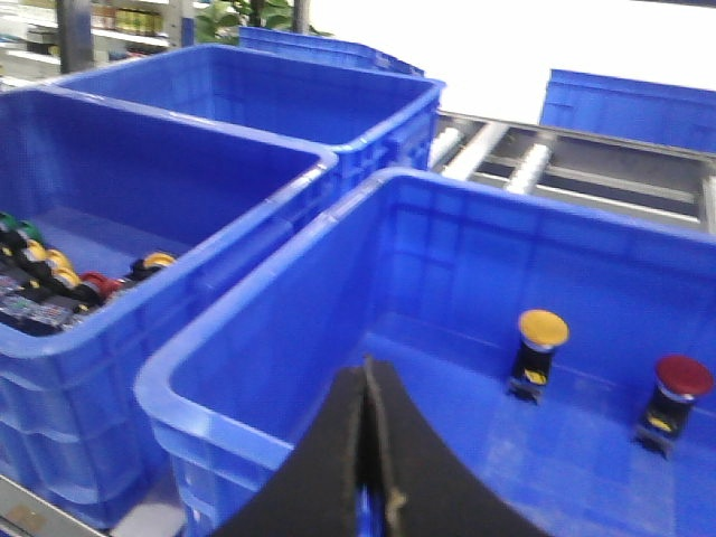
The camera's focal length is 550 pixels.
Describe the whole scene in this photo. Several large blue plastic bins sit close together, seen from a camera above a dark gripper. The nearest bin holds two small dark items standing upright with coloured round tops, while the bin on the left holds a pile of similar items. Behind the bins there are metal rails, a bright white area and some green leaves.
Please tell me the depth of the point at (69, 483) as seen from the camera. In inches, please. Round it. 14
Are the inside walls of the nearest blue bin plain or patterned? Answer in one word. Plain
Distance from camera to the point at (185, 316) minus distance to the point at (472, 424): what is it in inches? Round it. -4
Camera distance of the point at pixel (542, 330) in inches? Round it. 17
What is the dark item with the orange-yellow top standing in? A blue bin
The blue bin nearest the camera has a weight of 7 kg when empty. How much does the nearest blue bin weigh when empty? 7 kg
